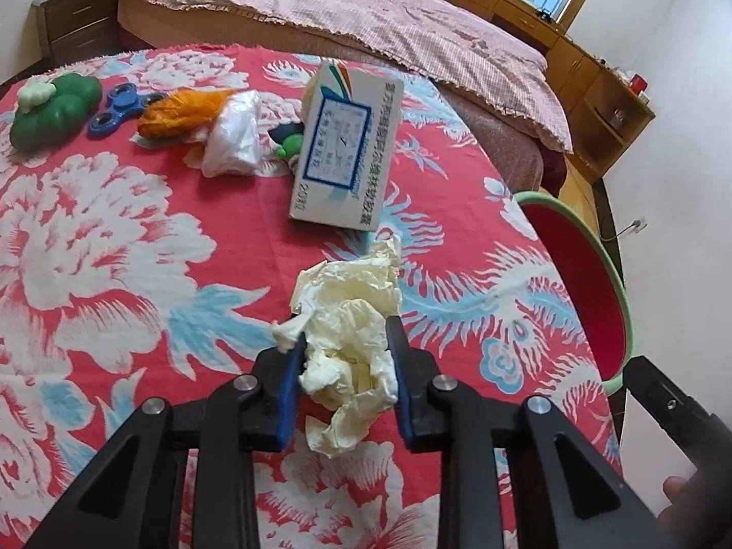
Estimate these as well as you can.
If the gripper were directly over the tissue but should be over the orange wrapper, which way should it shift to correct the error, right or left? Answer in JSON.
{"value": "left"}
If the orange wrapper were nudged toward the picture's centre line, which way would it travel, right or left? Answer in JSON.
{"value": "right"}
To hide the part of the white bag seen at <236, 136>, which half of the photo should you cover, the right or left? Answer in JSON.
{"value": "left"}
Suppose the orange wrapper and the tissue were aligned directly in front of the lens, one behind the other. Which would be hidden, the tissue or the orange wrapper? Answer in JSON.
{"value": "the orange wrapper"}
